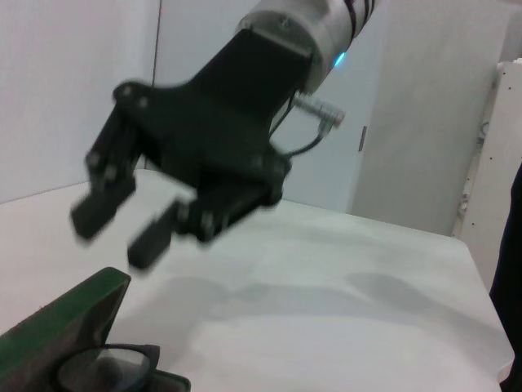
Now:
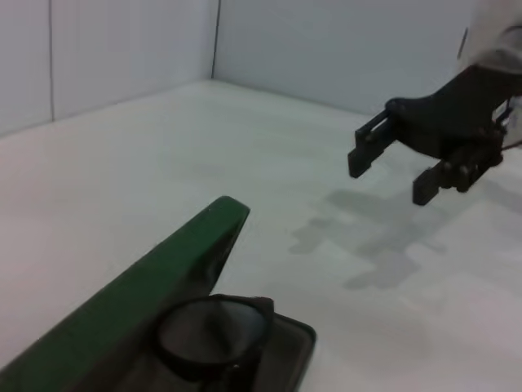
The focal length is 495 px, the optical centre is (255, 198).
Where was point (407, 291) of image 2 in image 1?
[287, 351]
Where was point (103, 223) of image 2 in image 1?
[14, 300]
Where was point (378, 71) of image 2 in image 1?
[292, 162]
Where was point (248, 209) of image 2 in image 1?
[129, 278]
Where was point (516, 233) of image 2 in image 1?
[397, 301]
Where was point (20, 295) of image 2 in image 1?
out of view
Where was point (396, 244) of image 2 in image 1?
[287, 312]
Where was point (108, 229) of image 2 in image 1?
[17, 305]
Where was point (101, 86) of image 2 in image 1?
[31, 177]
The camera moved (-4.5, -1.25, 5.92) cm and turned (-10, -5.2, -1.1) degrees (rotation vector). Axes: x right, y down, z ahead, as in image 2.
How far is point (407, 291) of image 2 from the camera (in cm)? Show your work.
Match in image 1: (287, 351)
Lens distortion: small
With the camera's turn undone = (287, 351) rotated by (10, 5.2, 1.1) degrees = (328, 262)
Shift in x = 328 - 407 = -79 px
Pixels from centre = 328 - 255 = 73 px
Depth = (focal length * move right - pixels from centre * move ahead) / shift = (495 * (-4.5) - 73 * 5.92) / (-79) = (-2227.5 - 432.16) / (-79) = -2659.66 / (-79) = 33.7 cm
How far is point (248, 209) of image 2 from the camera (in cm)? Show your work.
Match in image 1: (129, 278)
Lens distortion: small
With the camera's turn undone = (129, 278) rotated by (10, 5.2, 1.1) degrees = (177, 188)
Shift in x = 177 - 248 = -71 px
Pixels from centre = 177 - 255 = -78 px
Depth = (focal length * move right - pixels from centre * move ahead) / shift = (495 * (-4.5) - (-78) * 5.92) / (-71) = (-2227.5 - (-461.76)) / (-71) = -1765.74 / (-71) = 24.9 cm
